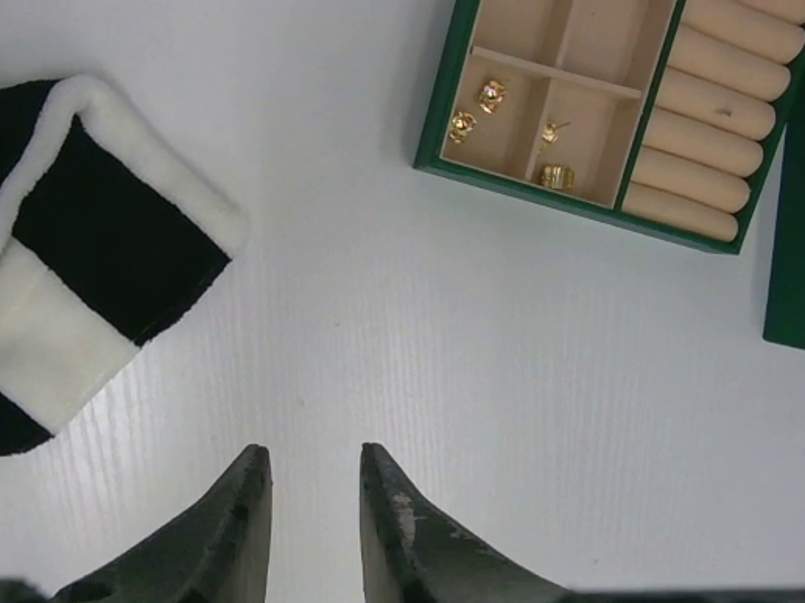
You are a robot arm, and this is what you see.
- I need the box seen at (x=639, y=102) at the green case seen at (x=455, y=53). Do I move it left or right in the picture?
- Left.
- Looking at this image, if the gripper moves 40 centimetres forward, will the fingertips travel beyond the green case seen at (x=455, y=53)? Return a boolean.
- True
